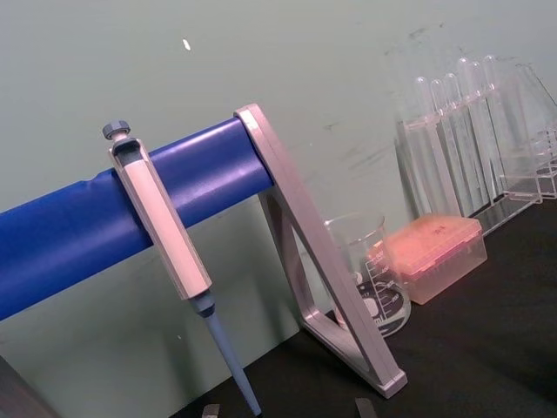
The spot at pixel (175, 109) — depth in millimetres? 408
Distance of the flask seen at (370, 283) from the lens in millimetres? 380
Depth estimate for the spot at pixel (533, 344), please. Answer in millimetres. 309
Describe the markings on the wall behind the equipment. Faint dark scuffs and smudges.
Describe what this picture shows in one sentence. A pipette hangs on a blue bar held by a grey stand, with a glass beaker, a pink-lidded box and a rack of glass tubes on a black surface against a pale wall.
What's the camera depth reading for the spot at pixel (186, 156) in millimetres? 271
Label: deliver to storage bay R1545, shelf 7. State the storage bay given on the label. R1545
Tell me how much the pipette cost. Can't tell from the photo.
